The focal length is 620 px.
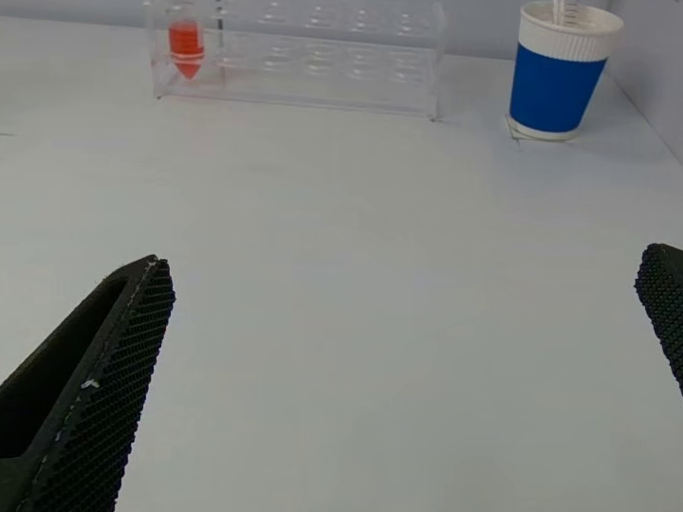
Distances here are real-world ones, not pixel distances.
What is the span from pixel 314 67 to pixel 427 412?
406 mm

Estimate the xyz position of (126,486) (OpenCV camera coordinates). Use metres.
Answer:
(-0.081, 0.088, 0.231)

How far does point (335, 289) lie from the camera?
33.6 cm

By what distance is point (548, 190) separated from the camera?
441 millimetres

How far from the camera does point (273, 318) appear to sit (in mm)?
314

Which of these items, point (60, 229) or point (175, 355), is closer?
point (175, 355)

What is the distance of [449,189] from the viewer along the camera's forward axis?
43.3 centimetres

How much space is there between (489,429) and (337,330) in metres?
0.090

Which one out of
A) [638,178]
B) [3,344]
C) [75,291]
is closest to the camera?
[3,344]

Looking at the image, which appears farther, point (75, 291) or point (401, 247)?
point (401, 247)

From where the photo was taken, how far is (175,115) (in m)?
0.502

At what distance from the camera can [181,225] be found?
14.81 inches

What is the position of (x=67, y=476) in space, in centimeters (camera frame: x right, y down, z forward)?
(-3.5, 2.9, 7.9)

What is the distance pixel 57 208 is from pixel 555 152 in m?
0.365

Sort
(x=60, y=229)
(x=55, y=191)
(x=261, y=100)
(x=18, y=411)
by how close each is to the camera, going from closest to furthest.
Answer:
(x=18, y=411) → (x=60, y=229) → (x=55, y=191) → (x=261, y=100)

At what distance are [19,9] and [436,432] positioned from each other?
2.170 ft

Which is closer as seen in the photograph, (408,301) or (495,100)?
(408,301)

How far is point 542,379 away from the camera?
11.42 inches

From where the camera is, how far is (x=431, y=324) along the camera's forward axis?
0.317 m

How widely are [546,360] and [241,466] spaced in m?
0.157

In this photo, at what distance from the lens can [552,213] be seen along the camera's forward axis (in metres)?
0.416

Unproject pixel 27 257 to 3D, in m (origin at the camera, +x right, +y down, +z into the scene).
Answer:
(-0.172, 0.001, 0.343)

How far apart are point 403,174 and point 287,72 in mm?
194
